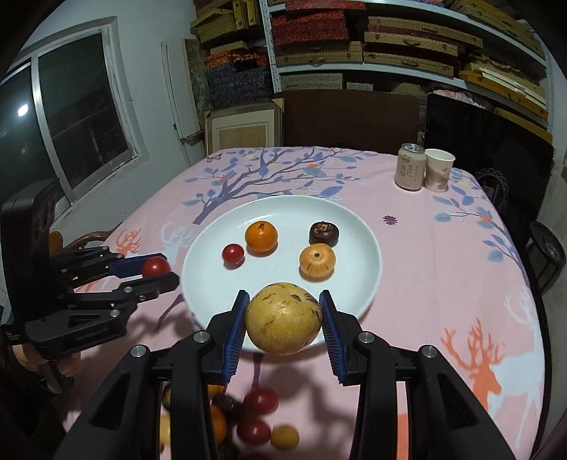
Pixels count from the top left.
(1) Quick one: depth of the spot at pixel (435, 88)?
Solution: 79.8 cm.
(2) Quick one: depth of the spot at pixel (221, 369)?
Solution: 6.2 cm.
(3) Quick one: depth of the spot at pixel (353, 217)?
Solution: 30.7 cm.
(4) Quick one: depth of the spot at pixel (439, 109)?
Solution: 75.9 cm.
(5) Quick one: depth of the spot at pixel (411, 130)?
Solution: 97.3 cm.
(6) Quick one: depth of the spot at pixel (318, 406)?
Solution: 16.1 cm.
(7) please estimate depth for the spot at pixel (271, 86)
Solution: 121.3 cm.
(8) How much distance lies between the spot at pixel (439, 109) and the spot at pixel (271, 86), point to point?
Solution: 106.9 cm.
